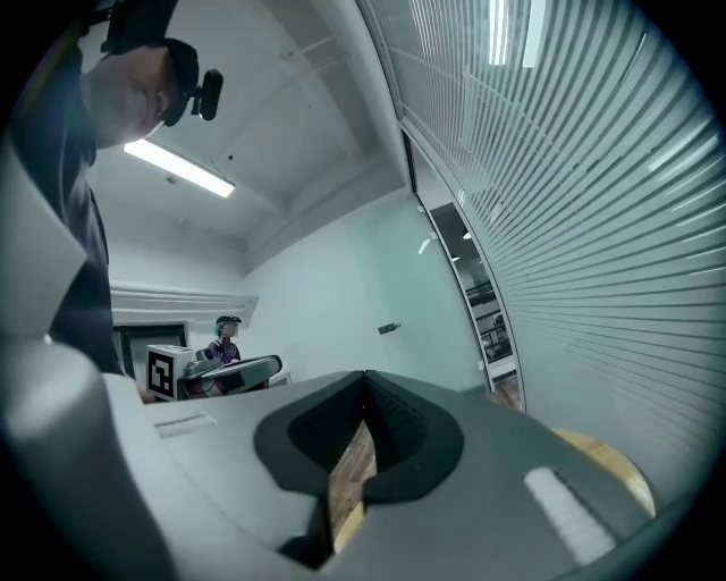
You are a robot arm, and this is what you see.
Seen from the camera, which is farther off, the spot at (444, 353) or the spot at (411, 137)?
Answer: the spot at (444, 353)
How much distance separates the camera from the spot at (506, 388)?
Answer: 1.31 meters
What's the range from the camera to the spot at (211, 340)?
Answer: 2.10 meters
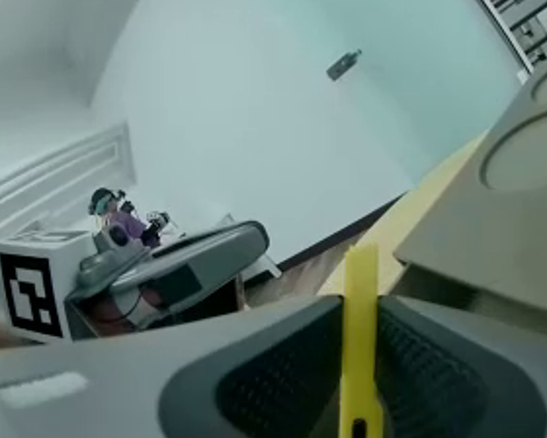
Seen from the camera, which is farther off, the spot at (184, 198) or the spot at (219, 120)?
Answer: the spot at (184, 198)
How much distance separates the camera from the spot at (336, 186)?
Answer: 2.00 meters
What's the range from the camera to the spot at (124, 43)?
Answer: 2.28 meters
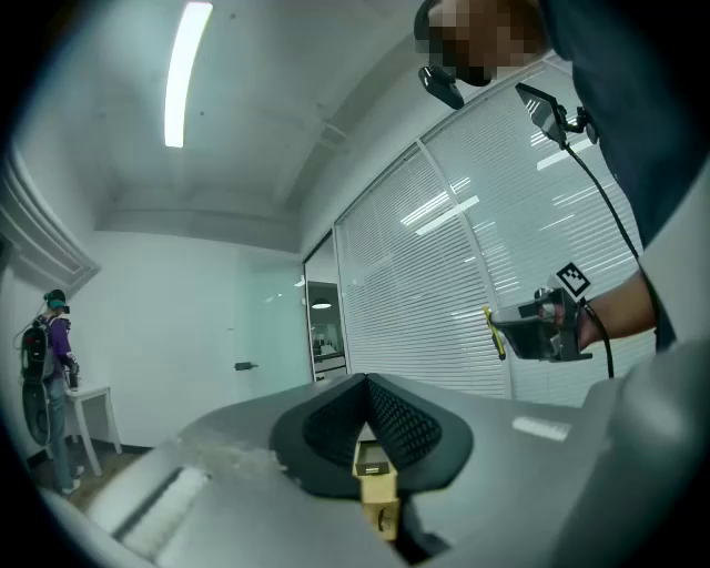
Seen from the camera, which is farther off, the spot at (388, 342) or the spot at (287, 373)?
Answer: the spot at (287, 373)
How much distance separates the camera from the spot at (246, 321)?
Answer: 1.72 meters
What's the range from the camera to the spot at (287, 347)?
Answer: 1.90 meters
